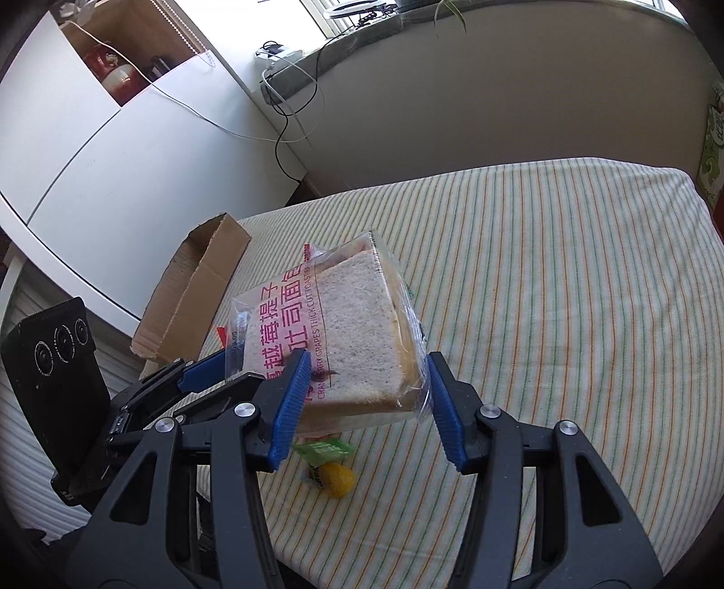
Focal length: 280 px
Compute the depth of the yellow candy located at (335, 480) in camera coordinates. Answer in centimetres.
About 15 centimetres.
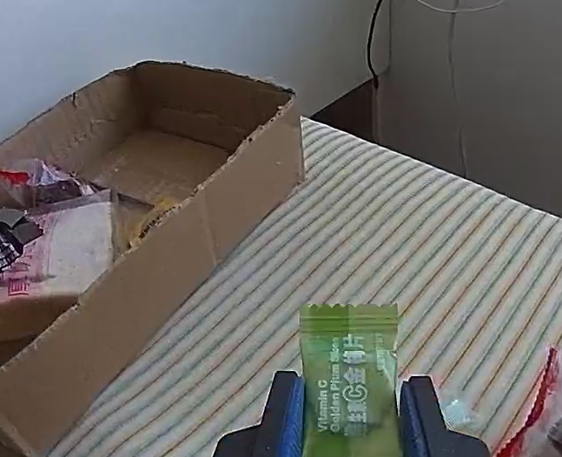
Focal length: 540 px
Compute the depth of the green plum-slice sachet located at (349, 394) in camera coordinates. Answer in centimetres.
About 12 centimetres.
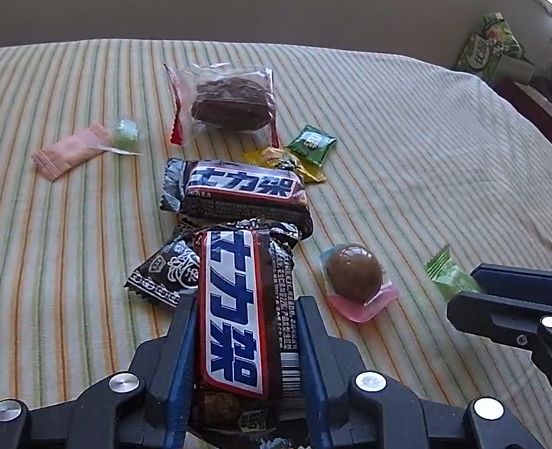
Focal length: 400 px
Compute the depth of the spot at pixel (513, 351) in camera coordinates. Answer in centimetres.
About 18 centimetres.
